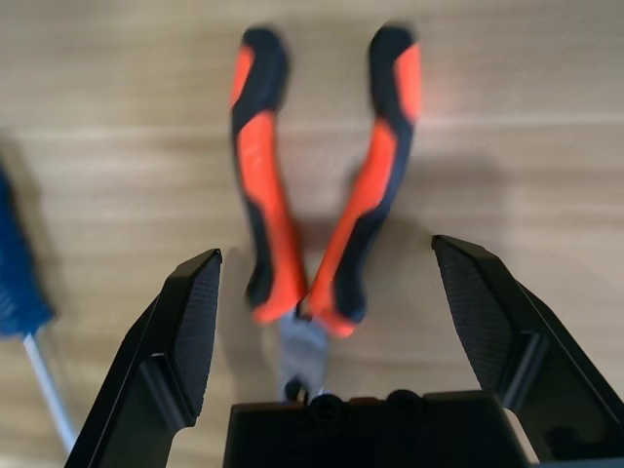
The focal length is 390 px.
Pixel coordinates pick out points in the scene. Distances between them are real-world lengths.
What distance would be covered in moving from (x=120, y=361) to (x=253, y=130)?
7.8 cm

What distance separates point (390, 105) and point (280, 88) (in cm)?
3.7

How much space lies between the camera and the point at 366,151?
0.131 metres

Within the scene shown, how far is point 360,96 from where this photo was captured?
12.8 centimetres

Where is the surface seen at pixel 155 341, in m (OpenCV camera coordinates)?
(-0.033, 0.024, 0.083)

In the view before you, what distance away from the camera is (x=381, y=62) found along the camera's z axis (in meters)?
0.119

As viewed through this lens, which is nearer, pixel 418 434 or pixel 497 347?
pixel 418 434

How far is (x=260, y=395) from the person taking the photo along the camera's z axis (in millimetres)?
148

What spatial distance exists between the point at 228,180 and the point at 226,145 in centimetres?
1.3

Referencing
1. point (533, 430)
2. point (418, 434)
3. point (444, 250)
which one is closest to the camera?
point (418, 434)

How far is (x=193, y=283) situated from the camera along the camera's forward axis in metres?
0.102

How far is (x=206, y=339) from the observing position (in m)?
0.106

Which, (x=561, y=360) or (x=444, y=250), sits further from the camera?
(x=444, y=250)

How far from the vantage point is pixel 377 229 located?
12.4 centimetres

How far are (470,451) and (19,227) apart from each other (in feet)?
0.605

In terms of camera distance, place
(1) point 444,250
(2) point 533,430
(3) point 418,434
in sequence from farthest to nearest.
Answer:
(1) point 444,250, (2) point 533,430, (3) point 418,434

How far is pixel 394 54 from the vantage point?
0.118 m

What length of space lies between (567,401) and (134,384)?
0.083 metres

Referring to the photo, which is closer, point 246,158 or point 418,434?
point 418,434

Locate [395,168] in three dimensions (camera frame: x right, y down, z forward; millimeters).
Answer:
(27, -20, 119)

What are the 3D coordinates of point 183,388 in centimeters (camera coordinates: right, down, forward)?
(-2.8, 3.5, 8.6)

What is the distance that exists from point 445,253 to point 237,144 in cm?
7.5

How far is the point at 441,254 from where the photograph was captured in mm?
124
